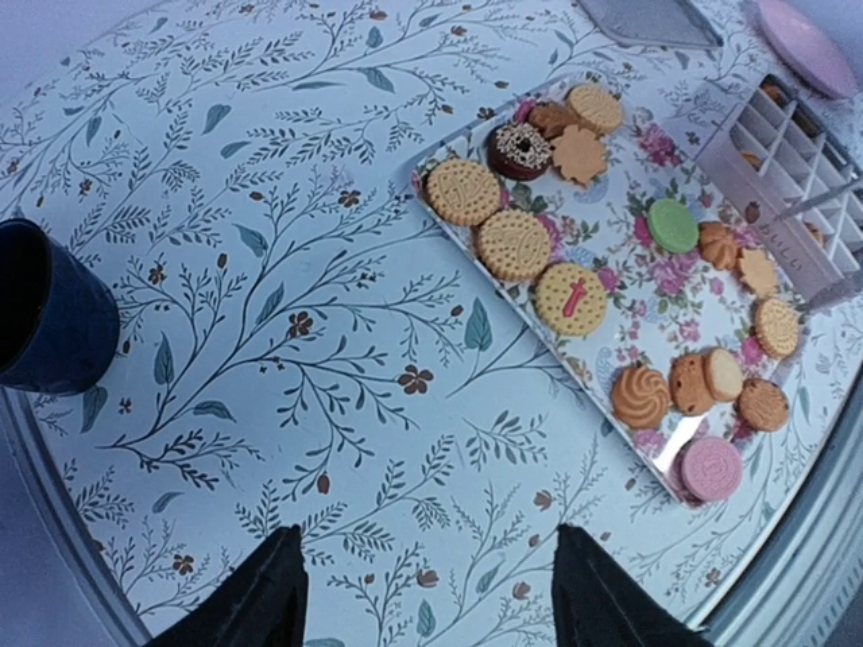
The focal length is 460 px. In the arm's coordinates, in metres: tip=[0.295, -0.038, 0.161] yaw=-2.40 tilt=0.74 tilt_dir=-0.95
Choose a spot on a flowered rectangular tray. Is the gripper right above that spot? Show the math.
Flowered rectangular tray: pixel (607, 256)
Spot straight below the gripper: (399, 489)
Gap right in the picture ≈ 0.139 m
Gap up in the picture ≈ 0.147 m
Picture right, in the arm's axes = (cos(yaw), sin(yaw)) = (cos(-2.40), sin(-2.40)) = (-0.737, -0.675)
Picture up, in the arm's axes = (-sin(yaw), cos(yaw)) = (0.675, -0.737)
Move = gap right · picture right + gap up · picture up = 0.139 · (-0.737, -0.675) + 0.147 · (0.675, -0.737) = (-0.003, -0.202) m
Target = tip + move = (0.295, -0.038) + (-0.003, -0.202) = (0.292, -0.240) m
Distance to move = √((-0.003)² + (-0.202)²) = 0.202 m
Lined up (within 0.02 m)? 0.202 ≥ 0.02, so no
